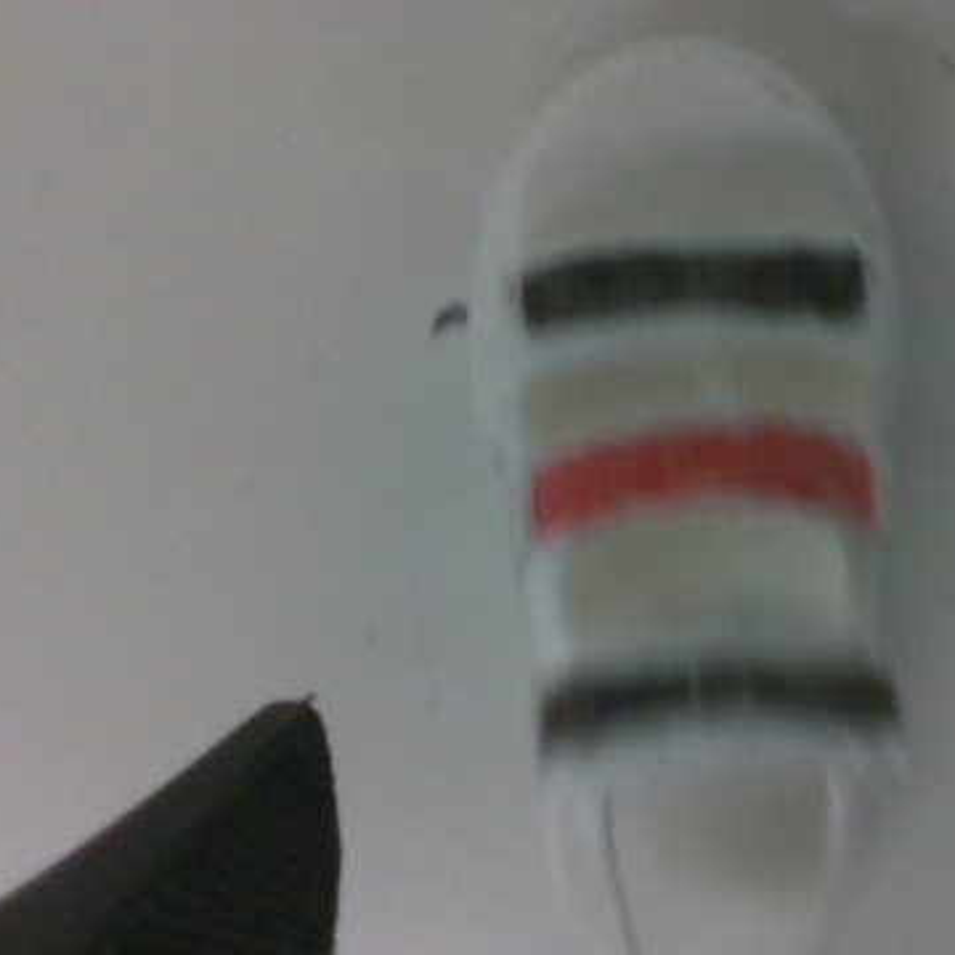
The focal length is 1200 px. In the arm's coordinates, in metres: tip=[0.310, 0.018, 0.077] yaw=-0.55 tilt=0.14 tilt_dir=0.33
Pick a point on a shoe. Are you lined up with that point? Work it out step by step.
Shoe: at (699, 478)
Spot straight below the gripper: (673, 690)
Gap right in the picture ≈ 0.004 m
Gap up in the picture ≈ 0.024 m
Picture right, in the arm's axes = (cos(yaw), sin(yaw)) = (cos(-0.55), sin(-0.55)) = (0.853, -0.523)
Picture up, in the arm's axes = (-sin(yaw), cos(yaw)) = (0.523, 0.853)
Move = gap right × picture right + gap up × picture up = 0.004 × (0.853, -0.523) + 0.024 × (0.523, 0.853) = (0.016, 0.018) m
New position = tip + move = (0.310, 0.018) + (0.016, 0.018) = (0.326, 0.036) m
Length of the move = √(0.016² + 0.018²) = 0.024 m
Lined up (within 0.02 m)? 0.024 ≥ 0.02, so no
